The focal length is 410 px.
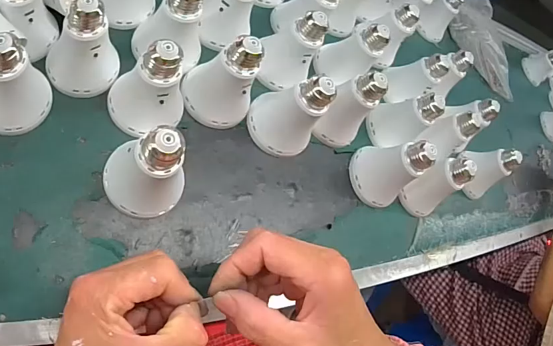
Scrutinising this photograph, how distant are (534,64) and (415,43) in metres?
0.453

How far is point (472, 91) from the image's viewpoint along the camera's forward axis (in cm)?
63.5

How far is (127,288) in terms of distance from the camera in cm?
20.7

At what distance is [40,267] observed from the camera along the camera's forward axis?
10.31 inches

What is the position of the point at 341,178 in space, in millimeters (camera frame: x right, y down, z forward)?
(67, 5, 420)

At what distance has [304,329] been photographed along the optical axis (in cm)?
22.6

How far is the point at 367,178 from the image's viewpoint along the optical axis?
421 mm

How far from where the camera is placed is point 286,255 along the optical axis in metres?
0.232

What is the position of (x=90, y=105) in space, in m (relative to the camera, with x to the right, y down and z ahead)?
(-0.154, -0.059, 0.317)

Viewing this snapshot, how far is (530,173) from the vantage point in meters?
0.645

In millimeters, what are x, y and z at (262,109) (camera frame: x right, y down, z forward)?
(-12, -58, 373)

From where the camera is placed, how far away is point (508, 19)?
1.052 metres

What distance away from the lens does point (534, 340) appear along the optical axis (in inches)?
24.22
